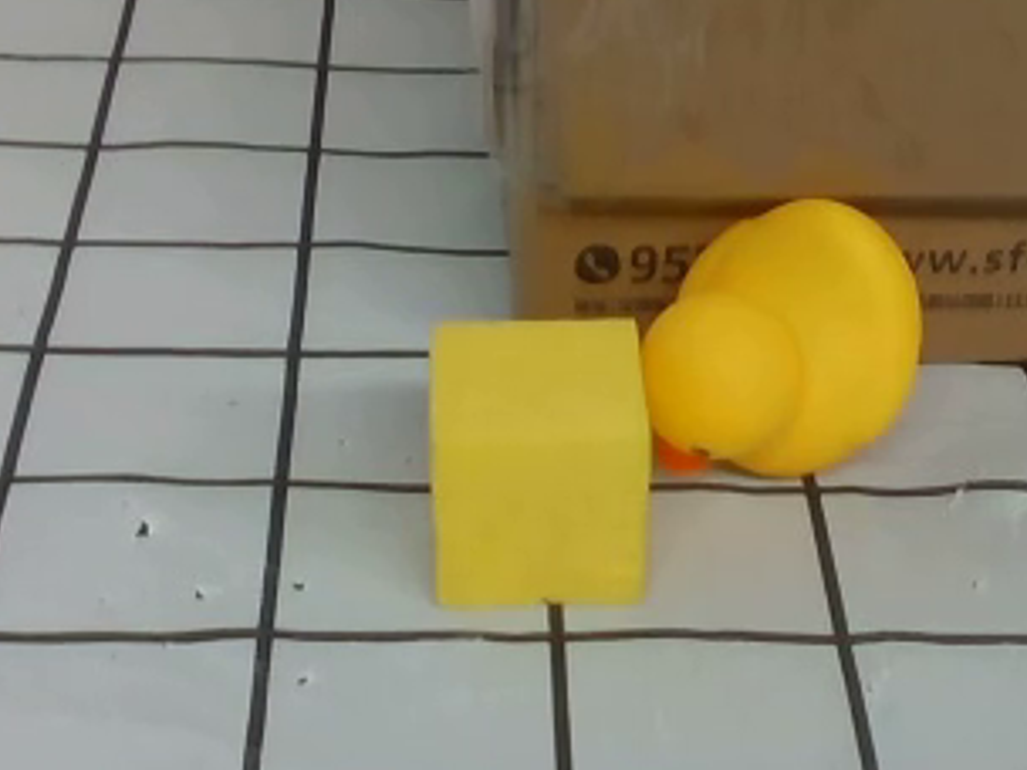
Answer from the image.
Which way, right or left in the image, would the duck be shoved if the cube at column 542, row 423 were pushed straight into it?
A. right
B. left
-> A
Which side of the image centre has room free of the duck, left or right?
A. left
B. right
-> A
